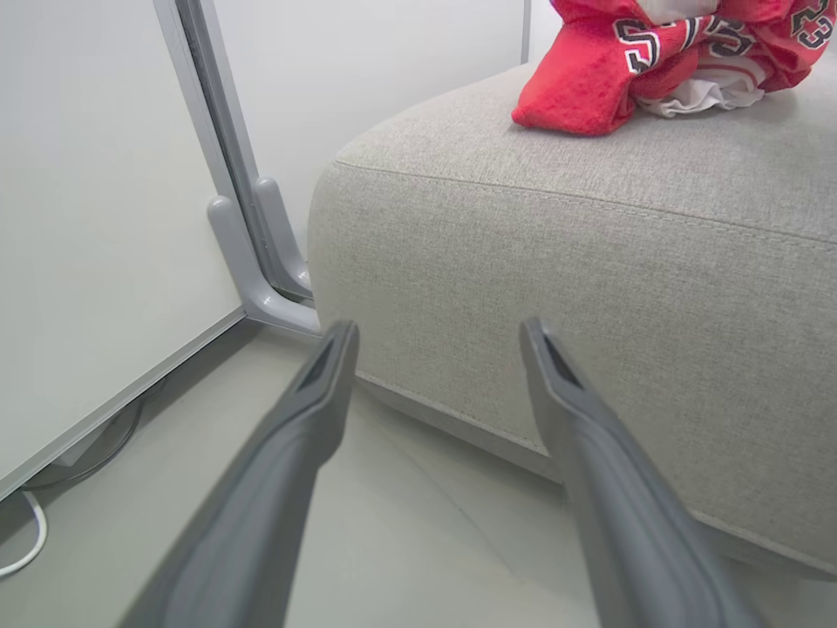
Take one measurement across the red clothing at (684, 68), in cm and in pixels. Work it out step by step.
Real span ≈ 19.4 cm
Endpoints: (536, 68), (812, 68)
Span in pixels = 812 - 536 = 276 px
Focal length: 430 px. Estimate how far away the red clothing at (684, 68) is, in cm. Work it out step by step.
Depth = focal length · real span / span in pixels = 430 · 19.4 / 276 = 30.2 cm
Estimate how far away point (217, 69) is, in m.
0.520
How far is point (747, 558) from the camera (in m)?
0.328
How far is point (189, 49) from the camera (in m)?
0.494
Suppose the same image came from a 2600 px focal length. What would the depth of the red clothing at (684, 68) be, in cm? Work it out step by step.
Depth = focal length · real span / span in pixels = 2600 · 19.4 / 276 = 182.8 cm
